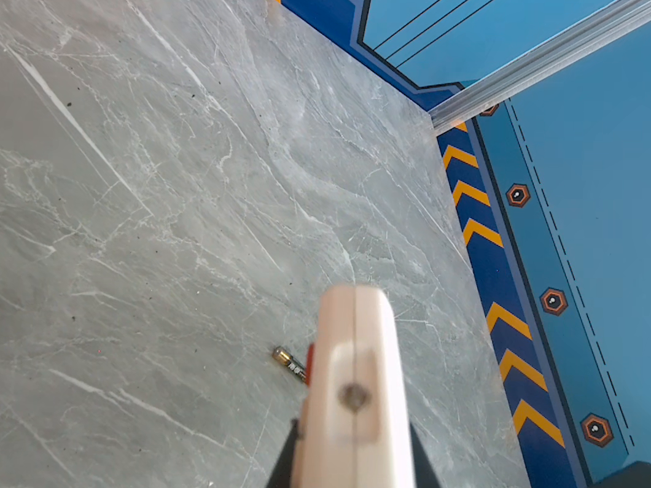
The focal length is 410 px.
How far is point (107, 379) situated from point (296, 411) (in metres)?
0.158

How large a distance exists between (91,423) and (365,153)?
446mm

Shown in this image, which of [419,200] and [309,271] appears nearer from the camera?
[309,271]

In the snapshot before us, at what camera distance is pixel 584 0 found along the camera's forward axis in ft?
2.132

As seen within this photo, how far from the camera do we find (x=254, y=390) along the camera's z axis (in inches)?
13.59

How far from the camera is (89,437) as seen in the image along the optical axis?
25.6 centimetres

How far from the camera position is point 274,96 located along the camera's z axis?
476mm

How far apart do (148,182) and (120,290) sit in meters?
0.082

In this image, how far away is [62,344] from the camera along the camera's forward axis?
0.258m

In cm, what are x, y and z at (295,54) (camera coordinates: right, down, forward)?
(-3.9, -23.5, 53.3)

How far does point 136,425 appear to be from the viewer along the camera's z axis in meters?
0.276

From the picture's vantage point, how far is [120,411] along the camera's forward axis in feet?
0.892

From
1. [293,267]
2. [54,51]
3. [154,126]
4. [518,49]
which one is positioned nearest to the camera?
[54,51]

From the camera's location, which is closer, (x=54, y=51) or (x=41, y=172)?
(x=41, y=172)

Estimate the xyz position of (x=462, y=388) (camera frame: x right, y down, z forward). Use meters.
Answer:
(0.198, 0.191, 0.598)

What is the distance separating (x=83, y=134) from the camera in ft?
0.985

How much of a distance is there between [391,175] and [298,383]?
35.7 centimetres

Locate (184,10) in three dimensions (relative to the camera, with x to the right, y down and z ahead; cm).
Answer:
(-14.0, -22.0, 40.7)

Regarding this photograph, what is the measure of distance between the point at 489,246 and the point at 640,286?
0.846 feet

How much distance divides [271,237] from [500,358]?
0.580 m

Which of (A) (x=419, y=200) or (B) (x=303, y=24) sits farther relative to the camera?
(A) (x=419, y=200)

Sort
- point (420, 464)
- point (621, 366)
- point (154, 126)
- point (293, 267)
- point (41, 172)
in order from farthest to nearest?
point (621, 366) → point (293, 267) → point (154, 126) → point (41, 172) → point (420, 464)

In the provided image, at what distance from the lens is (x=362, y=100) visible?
63.7cm
